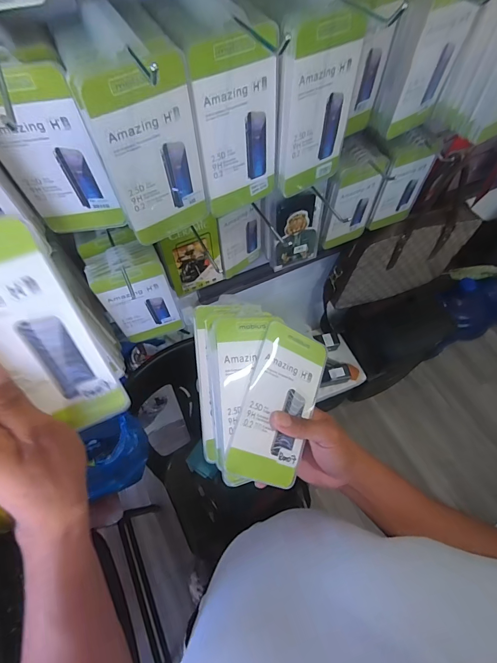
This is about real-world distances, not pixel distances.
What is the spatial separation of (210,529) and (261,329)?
2.535 ft

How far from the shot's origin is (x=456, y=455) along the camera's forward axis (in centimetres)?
134.6

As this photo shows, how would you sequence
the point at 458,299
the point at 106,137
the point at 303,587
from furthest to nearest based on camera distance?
the point at 458,299
the point at 106,137
the point at 303,587

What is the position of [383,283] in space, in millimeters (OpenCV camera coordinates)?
(354, -126, 891)

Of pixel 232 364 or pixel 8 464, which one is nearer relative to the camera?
pixel 8 464

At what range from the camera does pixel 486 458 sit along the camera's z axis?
4.430 feet

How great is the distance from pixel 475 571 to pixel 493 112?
19.67 inches

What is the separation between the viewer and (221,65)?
0.29 metres

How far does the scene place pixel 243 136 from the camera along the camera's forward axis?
13.66 inches

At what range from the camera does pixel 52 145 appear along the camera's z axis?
311 mm

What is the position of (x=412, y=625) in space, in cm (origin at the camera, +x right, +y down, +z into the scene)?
(9.1, 16.2, 18.8)

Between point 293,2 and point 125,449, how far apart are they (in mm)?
640

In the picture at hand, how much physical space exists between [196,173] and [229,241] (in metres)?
0.19

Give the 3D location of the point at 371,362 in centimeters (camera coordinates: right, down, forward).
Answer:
(43.2, 10.9, 119.3)

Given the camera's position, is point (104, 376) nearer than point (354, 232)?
Yes

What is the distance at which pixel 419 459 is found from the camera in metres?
1.38

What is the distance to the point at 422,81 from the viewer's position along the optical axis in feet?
1.36

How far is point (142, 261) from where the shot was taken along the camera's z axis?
41.1 cm

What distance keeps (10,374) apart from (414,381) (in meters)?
1.57

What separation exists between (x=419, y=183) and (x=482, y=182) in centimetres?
27.8

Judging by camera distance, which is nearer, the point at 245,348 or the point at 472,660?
the point at 472,660

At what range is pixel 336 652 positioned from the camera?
18.9 centimetres

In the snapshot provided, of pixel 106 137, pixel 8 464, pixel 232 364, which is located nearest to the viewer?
pixel 8 464
